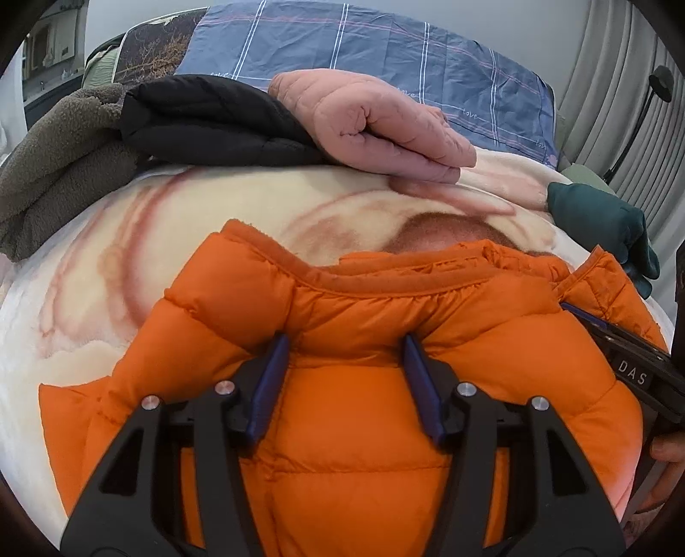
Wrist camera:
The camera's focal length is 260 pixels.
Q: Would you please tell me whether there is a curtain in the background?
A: Yes, a grey one.
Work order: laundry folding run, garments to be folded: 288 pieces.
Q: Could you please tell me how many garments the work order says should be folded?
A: The work order calls for 288 pieces to be folded.
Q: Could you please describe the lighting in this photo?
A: Fairly even indoor lighting.
Q: distance from camera to the spot at x=325, y=288? Give it in cm. Return JSON.
A: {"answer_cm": 11}
Q: Tell me how far into the scene the black jacket near x=213, y=120 sits, measured from the camera. Give it in cm. Return JSON.
A: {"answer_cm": 21}
Q: In this image, which is closer: the spot at x=384, y=211 or the orange puffer jacket near x=364, y=428? Return JSON.
A: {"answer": "orange puffer jacket near x=364, y=428"}
Q: Which is the closer of the two, the folded pink quilted jacket near x=377, y=124 or the cream patterned blanket near x=128, y=256? Return JSON.
A: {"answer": "cream patterned blanket"}
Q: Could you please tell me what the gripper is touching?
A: The gripper is holding an orange puffer garment.
